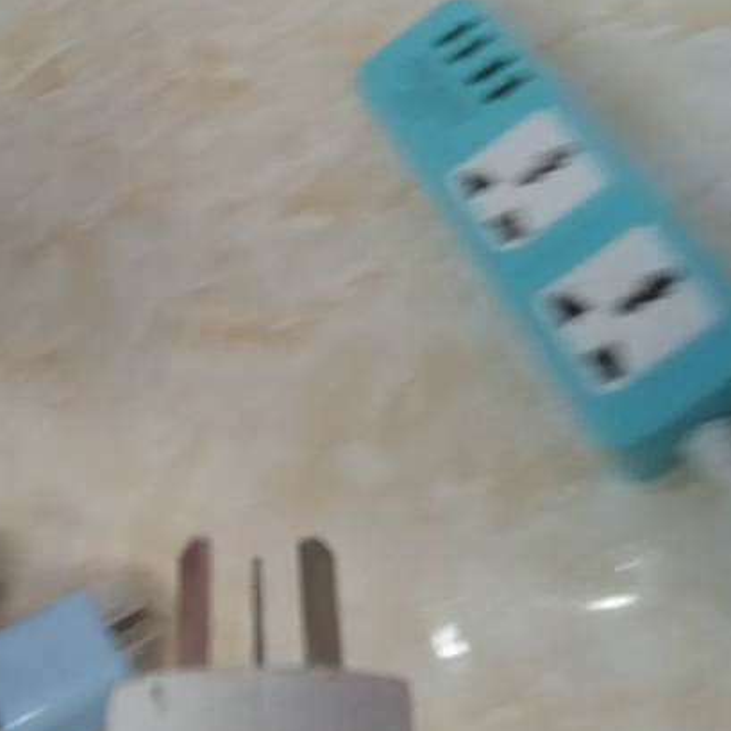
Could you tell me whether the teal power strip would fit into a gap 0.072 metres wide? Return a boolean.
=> true
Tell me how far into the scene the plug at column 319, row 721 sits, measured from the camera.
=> 0.081 metres
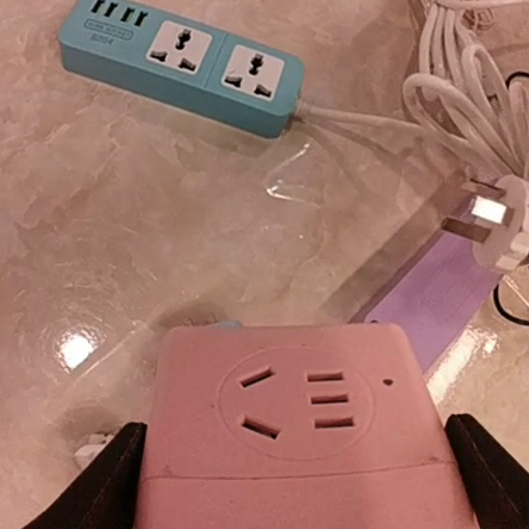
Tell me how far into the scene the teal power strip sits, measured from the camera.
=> 0.290 metres
